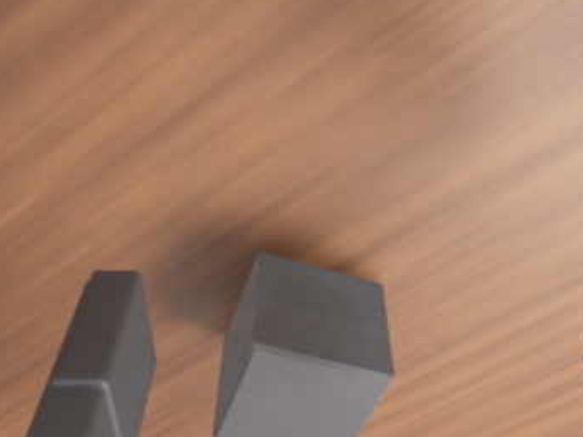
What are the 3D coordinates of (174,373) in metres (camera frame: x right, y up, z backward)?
(-0.036, -0.047, -0.230)

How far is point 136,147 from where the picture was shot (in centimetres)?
18.3

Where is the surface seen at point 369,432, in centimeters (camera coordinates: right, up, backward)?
(2.6, -7.0, -24.6)

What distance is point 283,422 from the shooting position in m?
0.19

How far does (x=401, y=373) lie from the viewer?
0.752ft

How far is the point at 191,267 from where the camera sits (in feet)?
0.67

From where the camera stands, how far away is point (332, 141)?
0.18m

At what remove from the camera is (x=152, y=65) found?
0.17 metres

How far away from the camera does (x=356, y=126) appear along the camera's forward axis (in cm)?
17.9

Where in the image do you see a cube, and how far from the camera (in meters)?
(303,361), 0.175 meters

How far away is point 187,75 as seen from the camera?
0.17 meters
